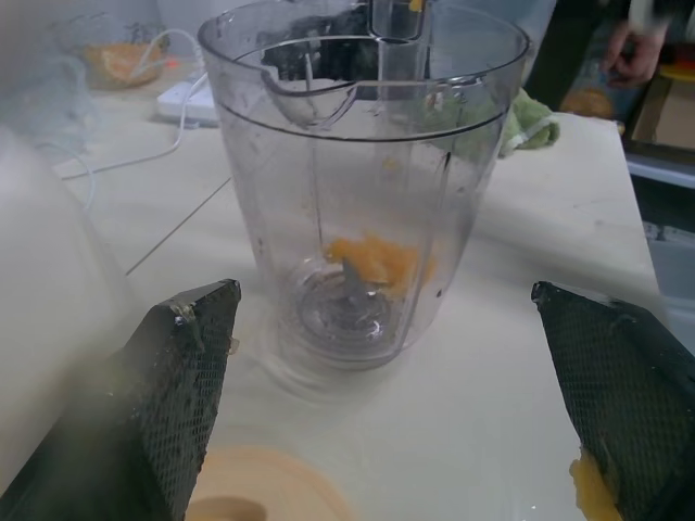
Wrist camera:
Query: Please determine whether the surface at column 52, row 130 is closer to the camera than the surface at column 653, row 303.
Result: No.
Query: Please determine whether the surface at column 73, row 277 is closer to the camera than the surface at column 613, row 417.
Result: No.
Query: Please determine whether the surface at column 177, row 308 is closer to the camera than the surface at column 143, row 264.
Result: Yes.
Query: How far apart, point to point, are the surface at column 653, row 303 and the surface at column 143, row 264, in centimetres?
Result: 37.3 centimeters.
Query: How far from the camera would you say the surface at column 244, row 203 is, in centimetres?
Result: 18.3 centimeters.
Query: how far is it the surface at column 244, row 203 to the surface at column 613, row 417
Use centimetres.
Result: 15.1 centimeters.
